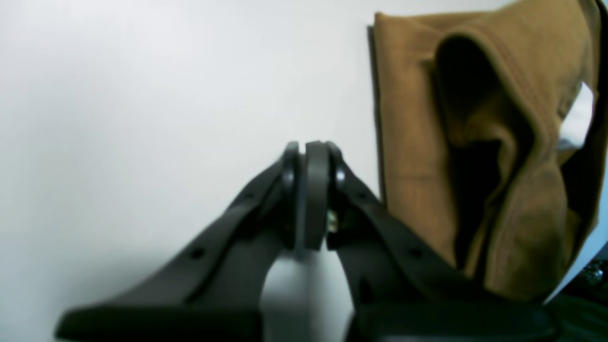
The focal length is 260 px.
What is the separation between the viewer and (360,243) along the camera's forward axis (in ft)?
0.265

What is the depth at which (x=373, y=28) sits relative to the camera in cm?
14.5

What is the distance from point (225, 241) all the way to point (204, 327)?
0.029 meters

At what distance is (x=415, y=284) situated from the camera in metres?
0.054

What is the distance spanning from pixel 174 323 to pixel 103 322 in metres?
0.011

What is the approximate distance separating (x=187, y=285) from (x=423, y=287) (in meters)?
0.049

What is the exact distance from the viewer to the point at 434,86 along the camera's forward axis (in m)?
0.161

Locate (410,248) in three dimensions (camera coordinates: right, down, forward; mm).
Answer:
(25, 19, 65)

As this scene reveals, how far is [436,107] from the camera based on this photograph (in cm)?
16.2

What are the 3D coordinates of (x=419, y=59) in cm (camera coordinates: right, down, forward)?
(6.7, -6.9, 15.6)

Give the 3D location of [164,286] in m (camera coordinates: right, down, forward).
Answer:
(-0.030, 0.023, 0.053)

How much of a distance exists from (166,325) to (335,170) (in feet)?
0.229

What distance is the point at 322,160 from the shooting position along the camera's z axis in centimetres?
9.7

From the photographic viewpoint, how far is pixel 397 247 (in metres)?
0.064

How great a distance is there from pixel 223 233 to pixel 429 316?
5.1cm

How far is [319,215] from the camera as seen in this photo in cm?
9.5

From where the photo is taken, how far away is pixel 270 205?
87 millimetres
